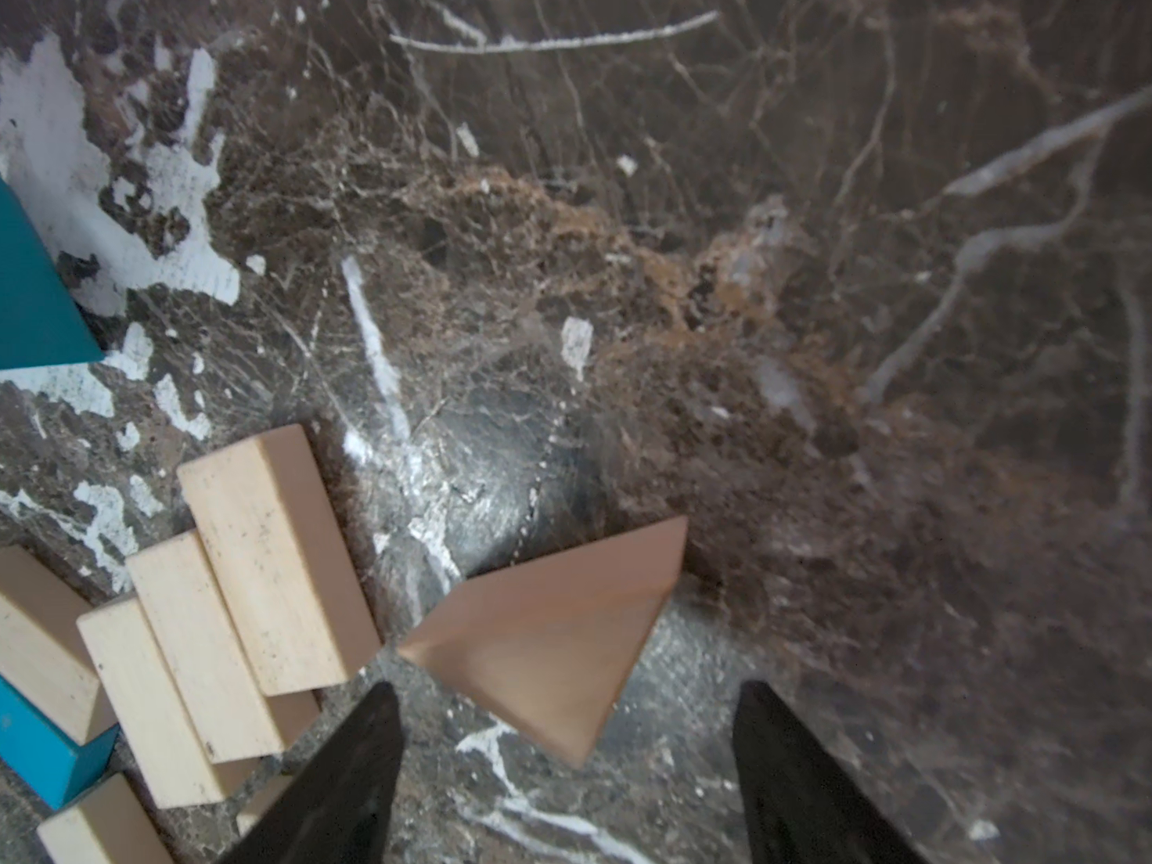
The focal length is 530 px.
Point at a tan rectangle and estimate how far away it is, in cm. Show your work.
Pixel: (254, 492)
Edge pixels: (236, 442), (325, 685)
Apparent span = √((325 - 236)² + (685 - 442)²) = 259 px
Physical span ≈ 5.9 cm
Depth = focal length · physical span / apparent span = 530 · 5.9 / 259 = 12.1 cm
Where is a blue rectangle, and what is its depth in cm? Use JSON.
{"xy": [62, 766], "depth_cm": 16.9}
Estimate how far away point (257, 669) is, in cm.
13.6
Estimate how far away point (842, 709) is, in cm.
10.9
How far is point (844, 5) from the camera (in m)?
0.09
